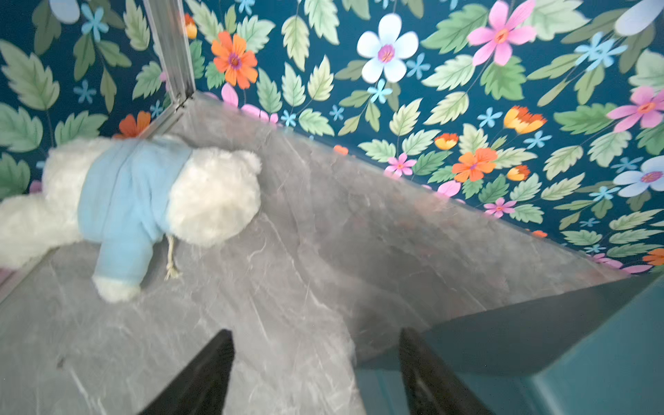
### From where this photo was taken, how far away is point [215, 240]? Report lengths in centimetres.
22.8 centimetres.

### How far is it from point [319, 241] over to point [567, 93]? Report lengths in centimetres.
42.5 centimetres.

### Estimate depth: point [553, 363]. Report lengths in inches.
4.3 inches.

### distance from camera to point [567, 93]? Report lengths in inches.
13.5 inches.

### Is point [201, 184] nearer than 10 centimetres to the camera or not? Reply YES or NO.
NO.

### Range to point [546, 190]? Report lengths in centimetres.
46.2 centimetres.

